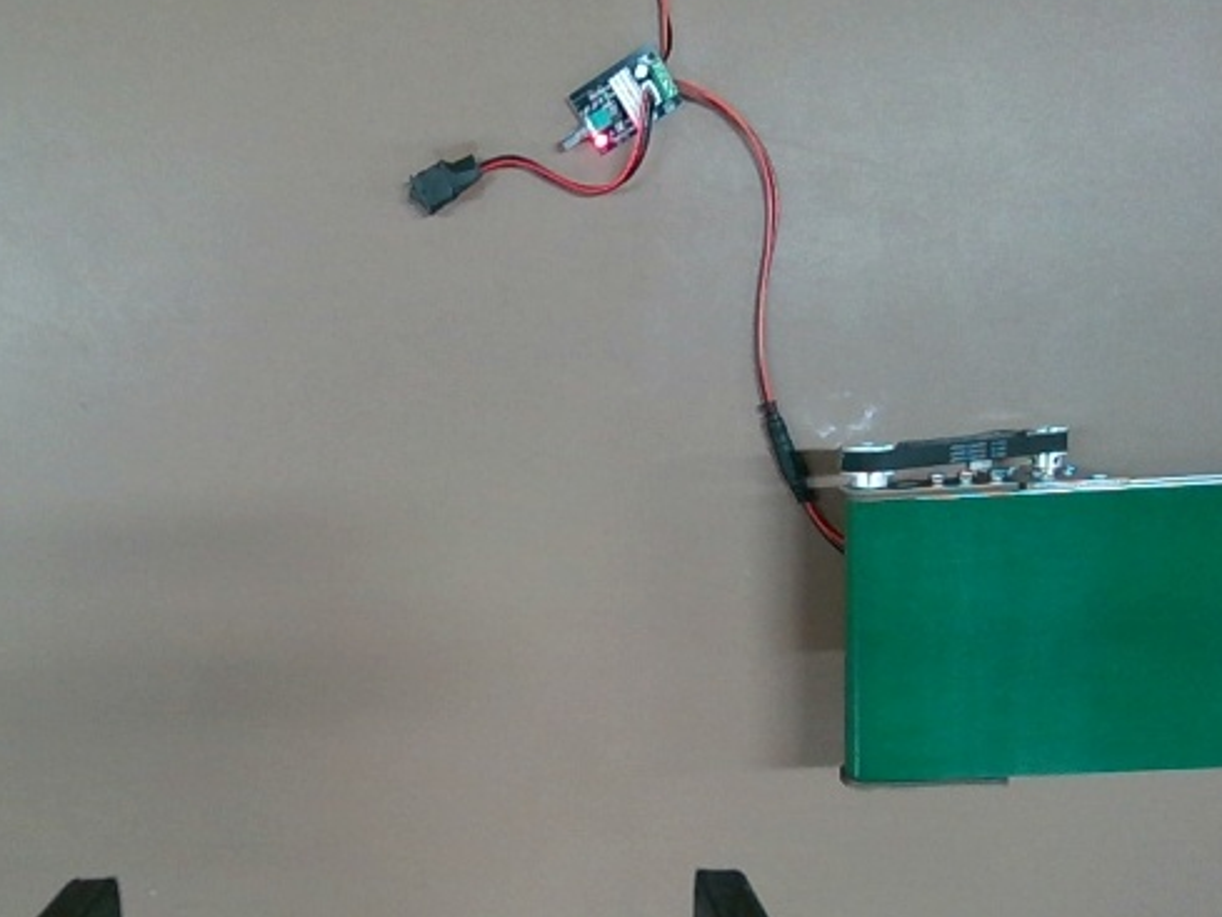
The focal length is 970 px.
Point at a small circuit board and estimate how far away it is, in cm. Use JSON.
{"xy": [608, 106], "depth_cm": 50.6}
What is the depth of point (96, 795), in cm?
60.9
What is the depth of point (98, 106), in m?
0.530
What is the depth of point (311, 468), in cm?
56.1
